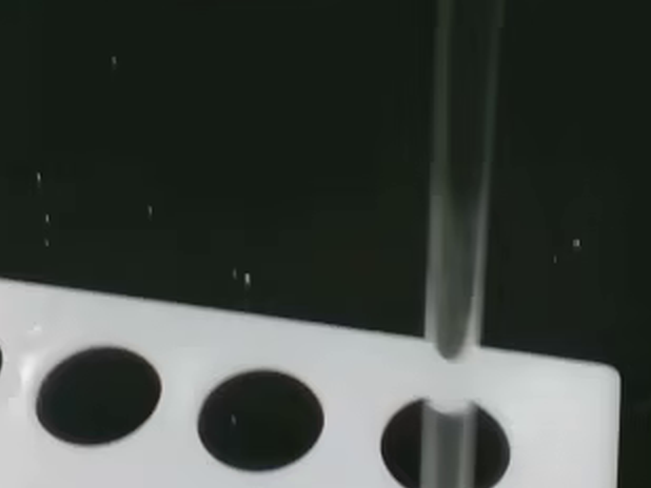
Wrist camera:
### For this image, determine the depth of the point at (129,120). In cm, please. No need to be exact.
About 39 cm.

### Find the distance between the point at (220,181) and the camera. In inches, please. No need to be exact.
About 15 in.

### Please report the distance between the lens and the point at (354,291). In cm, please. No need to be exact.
About 35 cm.

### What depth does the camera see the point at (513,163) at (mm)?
About 375 mm.

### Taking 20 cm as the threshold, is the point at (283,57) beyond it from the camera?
Yes.

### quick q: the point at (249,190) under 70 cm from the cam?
Yes.

